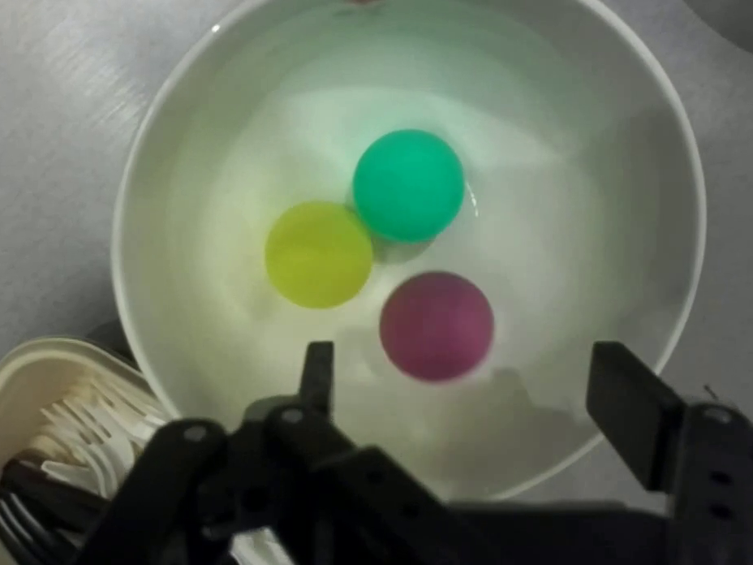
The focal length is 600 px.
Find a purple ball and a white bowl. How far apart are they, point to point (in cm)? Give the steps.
Purple ball: at (437, 326), depth ≈ 22.9 cm
White bowl: at (580, 244), depth ≈ 21.8 cm
Gap in the image plane ≈ 5.9 cm
Depth gap = 22.9 - 21.8 = 1.1 cm
Straight-line distance = √(gap in the image plane² + depth gap²) = √(5.9² + 1.1²) = 6.0 cm
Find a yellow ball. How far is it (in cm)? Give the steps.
Pixel: (318, 255)
Edges: (264, 255), (373, 255)
Span in the image = 373 - 264 = 109 px
Physical span ≈ 4.0 cm
Distance from the camera = focal length × physical span / span in the image = 600 × 4.0 / 109 = 22.0 cm
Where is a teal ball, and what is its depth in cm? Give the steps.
Pixel: (407, 185)
Edges: (352, 186), (466, 186)
Span in the image = 466 - 352 = 114 px
Physical span ≈ 4.0 cm
Distance from the camera = focal length × physical span / span in the image = 600 × 4.0 / 114 = 21.1 cm
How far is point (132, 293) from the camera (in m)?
0.18
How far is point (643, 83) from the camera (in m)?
0.17
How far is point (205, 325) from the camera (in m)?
0.21
